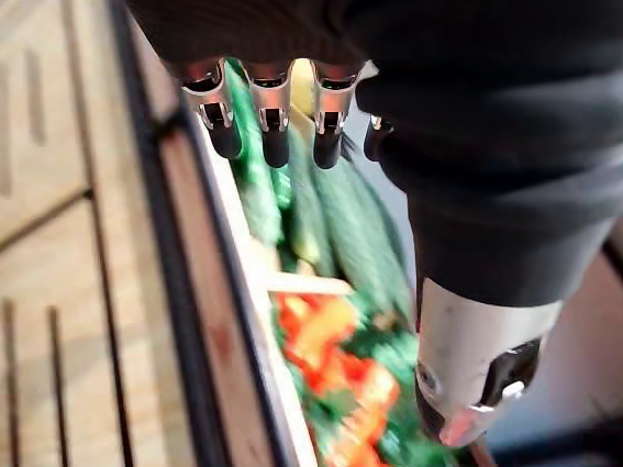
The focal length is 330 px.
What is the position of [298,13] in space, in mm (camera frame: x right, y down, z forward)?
(-3, -42, 65)

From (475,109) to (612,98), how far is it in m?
0.017

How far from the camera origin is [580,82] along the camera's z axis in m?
0.045

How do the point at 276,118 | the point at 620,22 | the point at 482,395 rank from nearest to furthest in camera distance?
the point at 620,22 → the point at 482,395 → the point at 276,118

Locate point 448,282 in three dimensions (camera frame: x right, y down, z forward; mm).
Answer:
(29, 10, 69)

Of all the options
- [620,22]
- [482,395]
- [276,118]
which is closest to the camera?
[620,22]

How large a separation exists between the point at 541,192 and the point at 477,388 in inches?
2.02

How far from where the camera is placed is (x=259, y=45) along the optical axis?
0.080 meters

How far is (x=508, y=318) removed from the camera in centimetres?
6.7

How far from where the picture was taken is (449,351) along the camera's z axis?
7.8cm

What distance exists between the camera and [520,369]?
0.076 meters

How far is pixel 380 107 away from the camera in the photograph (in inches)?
2.41

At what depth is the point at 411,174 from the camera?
0.063 metres

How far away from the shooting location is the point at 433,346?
3.19 inches

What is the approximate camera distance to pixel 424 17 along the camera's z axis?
48mm

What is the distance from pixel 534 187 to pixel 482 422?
68 millimetres

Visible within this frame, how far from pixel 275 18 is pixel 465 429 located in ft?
0.363

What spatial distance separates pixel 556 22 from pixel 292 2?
4.3 centimetres

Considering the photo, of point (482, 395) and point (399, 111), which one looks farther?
point (482, 395)

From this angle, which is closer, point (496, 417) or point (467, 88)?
point (467, 88)

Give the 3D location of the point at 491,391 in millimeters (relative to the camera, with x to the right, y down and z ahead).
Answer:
(44, 38, 79)

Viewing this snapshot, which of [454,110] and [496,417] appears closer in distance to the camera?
[454,110]
